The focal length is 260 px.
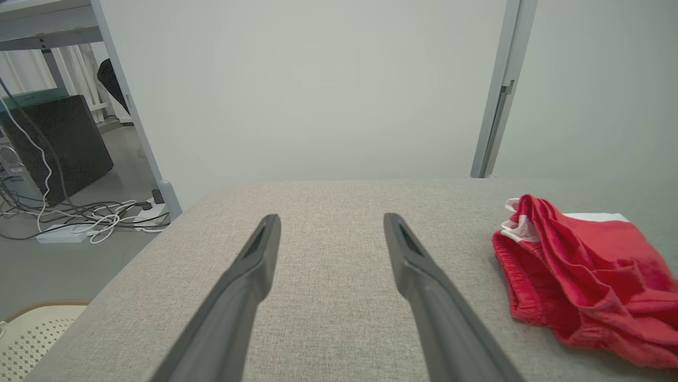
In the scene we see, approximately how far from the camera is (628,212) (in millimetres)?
339

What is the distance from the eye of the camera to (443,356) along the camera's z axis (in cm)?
5.8

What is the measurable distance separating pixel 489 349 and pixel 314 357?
0.178 metres

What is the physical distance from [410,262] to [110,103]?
3775mm

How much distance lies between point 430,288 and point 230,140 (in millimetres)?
804

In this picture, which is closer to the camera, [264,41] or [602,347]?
[602,347]

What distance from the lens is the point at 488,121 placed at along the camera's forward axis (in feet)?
2.278

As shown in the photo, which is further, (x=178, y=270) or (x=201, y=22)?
(x=201, y=22)

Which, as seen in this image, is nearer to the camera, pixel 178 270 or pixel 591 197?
pixel 178 270

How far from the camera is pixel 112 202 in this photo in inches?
50.21

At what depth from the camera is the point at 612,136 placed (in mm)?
682

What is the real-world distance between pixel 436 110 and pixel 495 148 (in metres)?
0.216

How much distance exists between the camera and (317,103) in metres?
0.698

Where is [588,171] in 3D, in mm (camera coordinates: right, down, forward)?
(743, -92, 740)

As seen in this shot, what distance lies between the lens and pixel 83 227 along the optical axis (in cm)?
105.9

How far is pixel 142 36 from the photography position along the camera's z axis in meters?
0.636

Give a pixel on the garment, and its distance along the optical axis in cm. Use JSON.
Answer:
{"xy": [588, 270], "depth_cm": 17.2}

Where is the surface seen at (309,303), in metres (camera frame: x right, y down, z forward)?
(-0.027, 0.094, 0.240)
